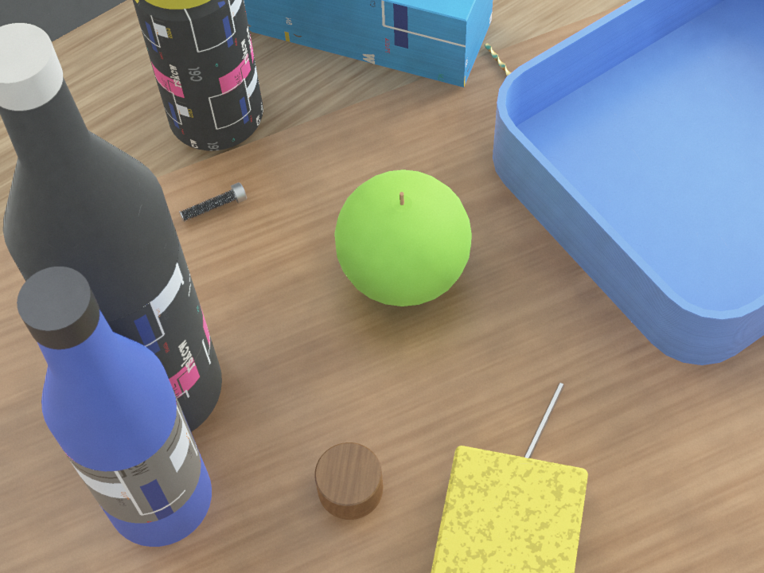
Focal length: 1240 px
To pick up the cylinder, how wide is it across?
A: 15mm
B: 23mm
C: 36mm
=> C
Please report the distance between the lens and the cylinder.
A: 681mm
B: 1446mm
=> A
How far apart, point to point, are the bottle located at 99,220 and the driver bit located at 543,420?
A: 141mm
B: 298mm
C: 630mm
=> B
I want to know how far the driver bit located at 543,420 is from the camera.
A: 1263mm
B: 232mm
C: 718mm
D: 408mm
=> C
